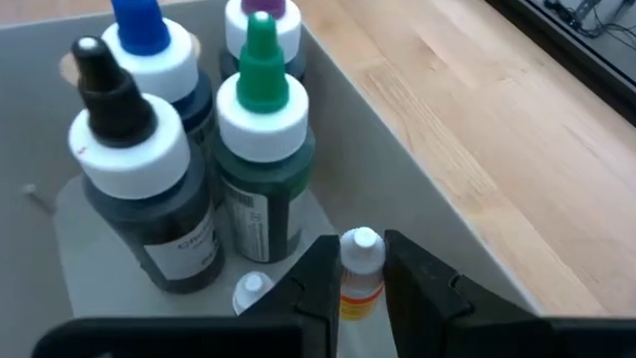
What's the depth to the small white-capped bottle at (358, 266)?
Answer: Approx. 3.8 in.
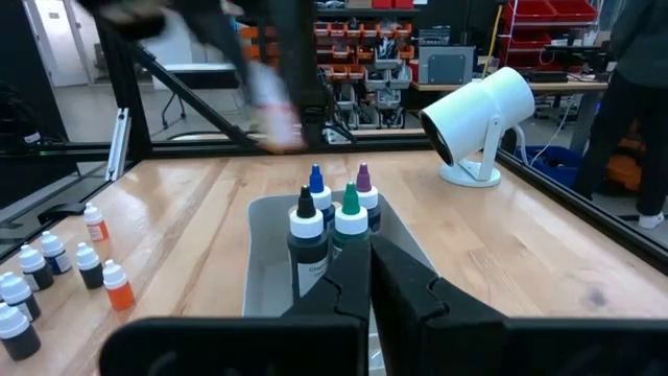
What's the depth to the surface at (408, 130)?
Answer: Approx. 33.2 in.
